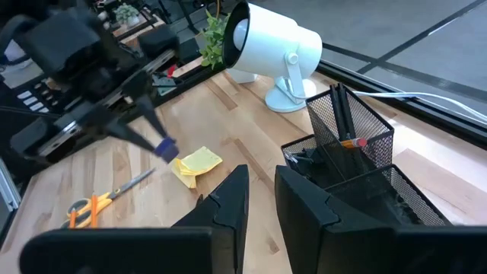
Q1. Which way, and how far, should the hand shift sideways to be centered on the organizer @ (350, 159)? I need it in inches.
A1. 4.1 in right

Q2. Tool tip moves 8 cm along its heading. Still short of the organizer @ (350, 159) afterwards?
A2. yes

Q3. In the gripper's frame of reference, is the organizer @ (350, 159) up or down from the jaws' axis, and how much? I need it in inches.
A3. 2.4 in down

